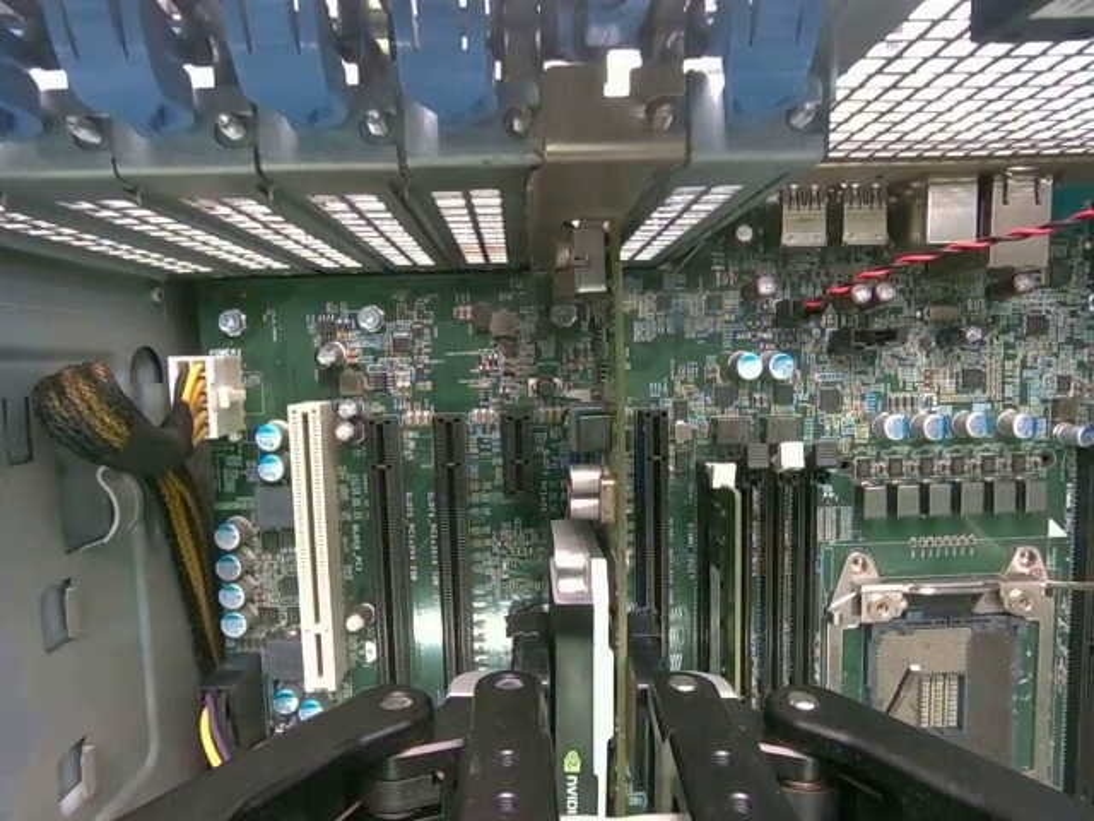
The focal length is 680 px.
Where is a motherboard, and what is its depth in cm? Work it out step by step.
Location: (845, 517)
Edge pixels: (213, 447), (1073, 505)
Apparent span = √((1073 − 213)² + (505 − 447)²) = 862 px
Actual span ≈ 27.4 cm
Depth = focal length × actual span / apparent span = 680 × 27.4 / 862 = 21.6 cm
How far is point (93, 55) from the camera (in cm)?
8.0
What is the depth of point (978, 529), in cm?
21.5
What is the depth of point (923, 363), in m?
0.21
